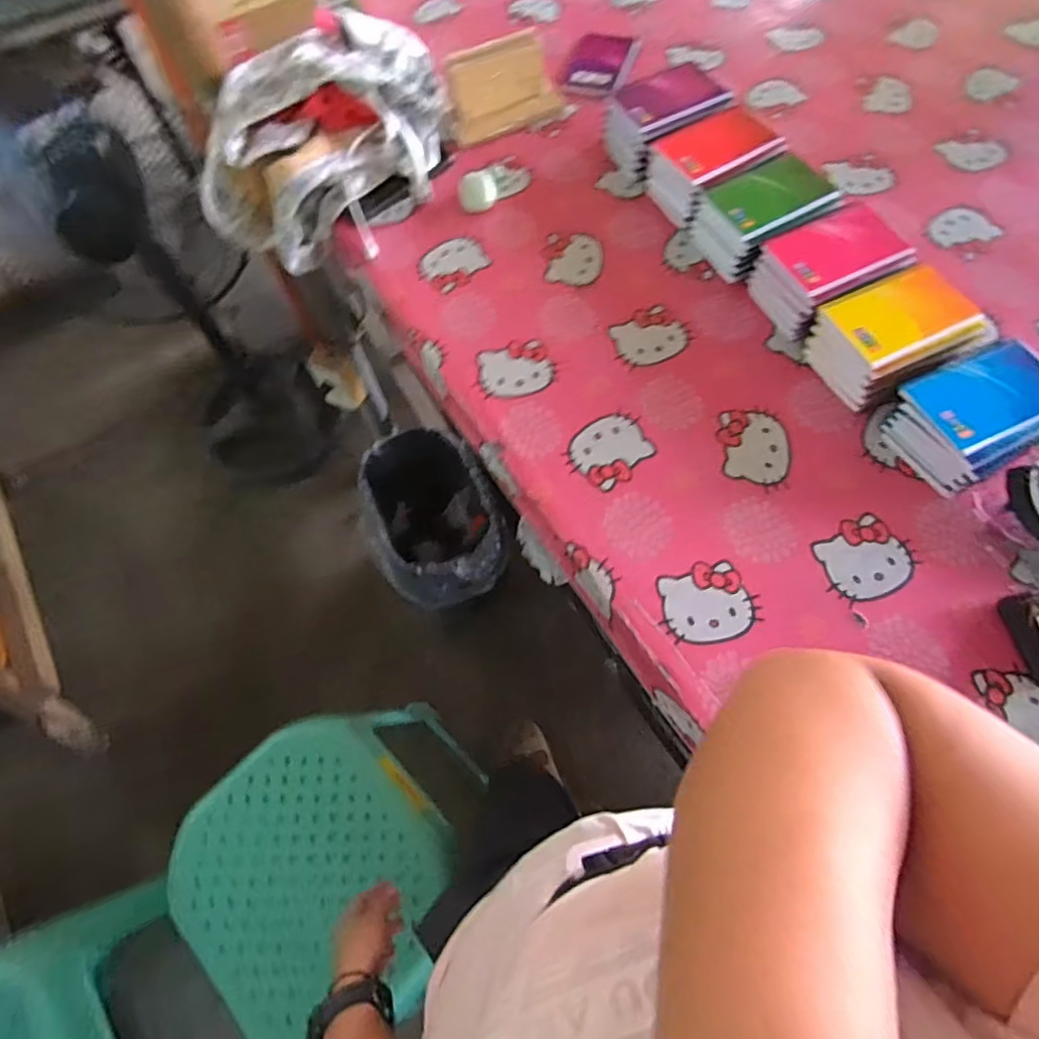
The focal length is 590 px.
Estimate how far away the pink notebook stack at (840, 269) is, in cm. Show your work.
Edges: (759, 309), (885, 223)
Real size ~ 16.7 cm
Size in pixels = sqrt((885 - 759)**2 + (309 - 223)**2) = 153 px
Distance = focal length * real size / size in pixels = 590 * 16.7 / 153 = 64.4 cm
